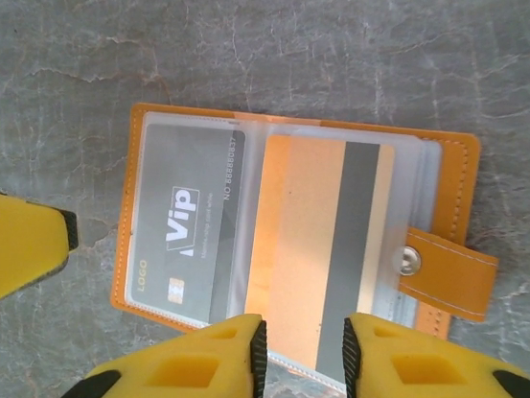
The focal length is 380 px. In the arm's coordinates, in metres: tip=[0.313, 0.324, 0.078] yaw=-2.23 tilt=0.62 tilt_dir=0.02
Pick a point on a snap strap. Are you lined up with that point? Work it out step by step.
Snap strap: at (444, 272)
Spot straight below the gripper: (356, 288)
Error right in the image ~ 0.030 m
Error up in the image ~ 0.009 m
Image right, in the arm's axes = (cos(yaw), sin(yaw)) = (cos(-2.23), sin(-2.23)) = (-0.612, -0.790)
Image up, in the arm's axes = (-sin(yaw), cos(yaw)) = (0.790, -0.612)
Move = error right * image right + error up * image up = 0.030 * (-0.612, -0.790) + 0.009 * (0.790, -0.612) = (-0.011, -0.029) m
Goal = tip + move = (0.313, 0.324) + (-0.011, -0.029) = (0.302, 0.295) m
Distance to move = sqrt((-0.011)**2 + (-0.029)**2) = 0.031 m
Lined up (within 0.02 m)? 0.031 >= 0.02, so no
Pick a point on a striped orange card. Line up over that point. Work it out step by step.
Striped orange card: at (319, 250)
Spot straight below the gripper: (356, 288)
Error right in the image ~ -0.014 m
Error up in the image ~ 0.013 m
Image right, in the arm's axes = (cos(yaw), sin(yaw)) = (cos(-2.23), sin(-2.23)) = (-0.612, -0.790)
Image up, in the arm's axes = (-sin(yaw), cos(yaw)) = (0.790, -0.612)
Move = error right * image right + error up * image up = -0.014 * (-0.612, -0.790) + 0.013 * (0.790, -0.612) = (0.019, 0.003) m
Goal = tip + move = (0.313, 0.324) + (0.019, 0.003) = (0.332, 0.327) m
Distance to move = sqrt(0.019**2 + 0.003**2) = 0.019 m
Lined up before the move (within 0.02 m)? 0.019 < 0.02, so yes
